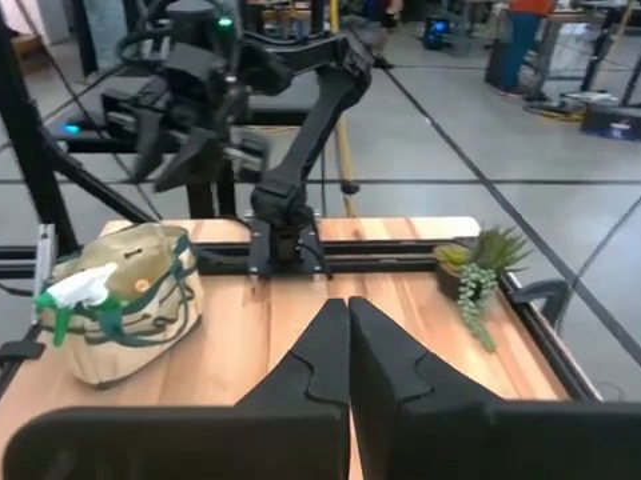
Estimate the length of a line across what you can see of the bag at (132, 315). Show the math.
Actual span ≈ 17.9 cm
Opposite edges: (106, 236), (149, 363)
Span in pixels = √((149 − 106)² + (363 − 236)²) = 134 px
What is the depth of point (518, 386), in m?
0.573
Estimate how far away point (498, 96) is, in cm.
485.5
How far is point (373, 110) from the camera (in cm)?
440.1
